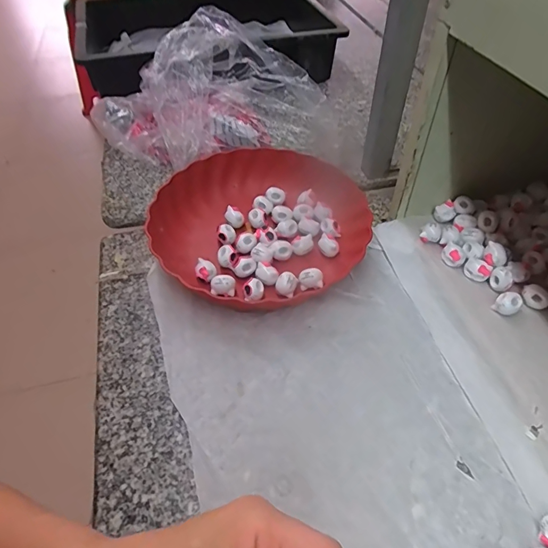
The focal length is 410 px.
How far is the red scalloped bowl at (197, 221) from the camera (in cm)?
48.8
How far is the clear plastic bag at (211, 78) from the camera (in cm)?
56.3
